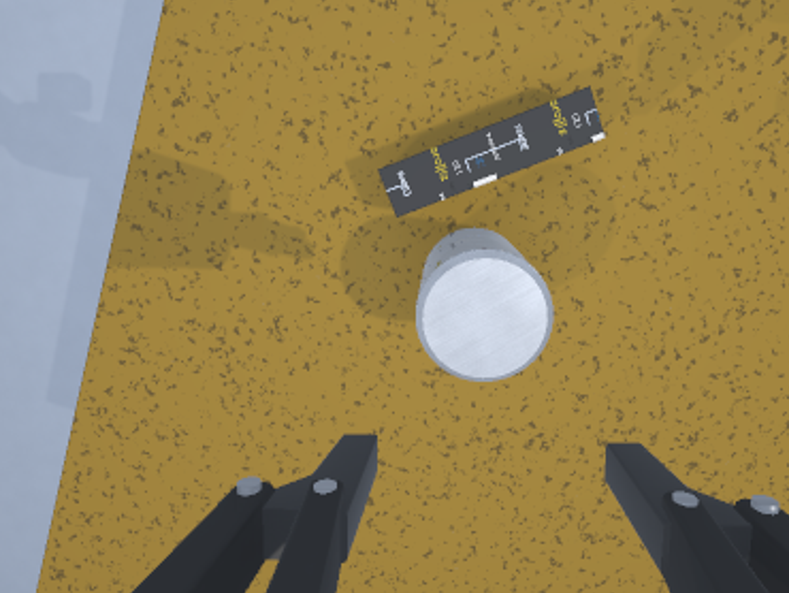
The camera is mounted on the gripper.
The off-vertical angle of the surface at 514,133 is 90°.
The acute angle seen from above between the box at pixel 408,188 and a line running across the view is 22°.
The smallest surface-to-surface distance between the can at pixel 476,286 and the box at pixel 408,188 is 0.026 m.
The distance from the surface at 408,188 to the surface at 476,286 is 0.084 m.
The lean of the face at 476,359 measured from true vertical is 90°.
